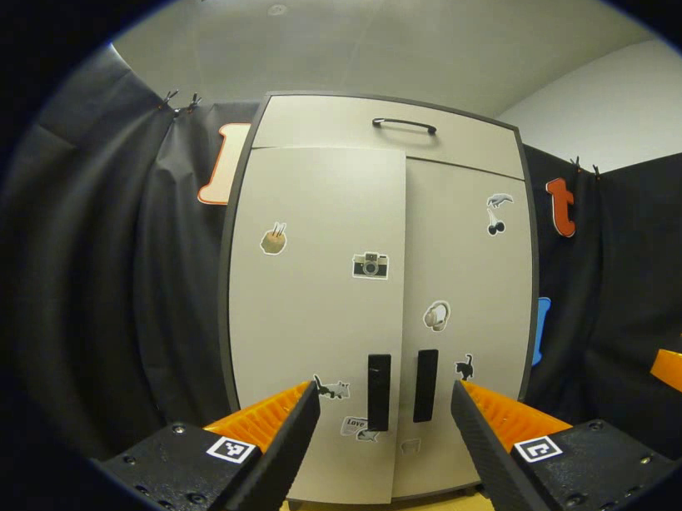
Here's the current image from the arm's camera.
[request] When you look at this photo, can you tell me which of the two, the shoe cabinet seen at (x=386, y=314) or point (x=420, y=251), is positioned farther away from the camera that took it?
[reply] point (x=420, y=251)
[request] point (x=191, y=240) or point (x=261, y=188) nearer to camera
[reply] point (x=261, y=188)
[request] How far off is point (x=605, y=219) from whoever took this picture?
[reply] 86.0 cm
